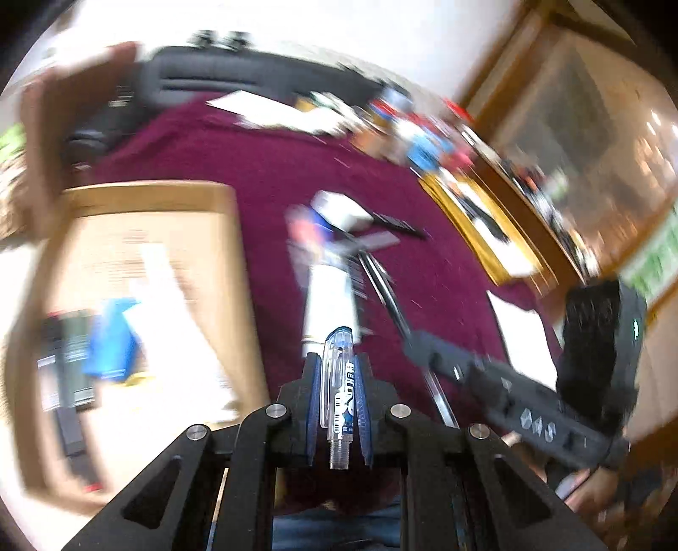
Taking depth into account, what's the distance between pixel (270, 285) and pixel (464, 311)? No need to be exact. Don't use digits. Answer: Twenty-nine centimetres.
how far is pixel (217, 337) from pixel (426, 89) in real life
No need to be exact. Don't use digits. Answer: Two hundred fourteen centimetres.
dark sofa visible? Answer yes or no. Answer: Yes.
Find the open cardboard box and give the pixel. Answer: (113, 243)
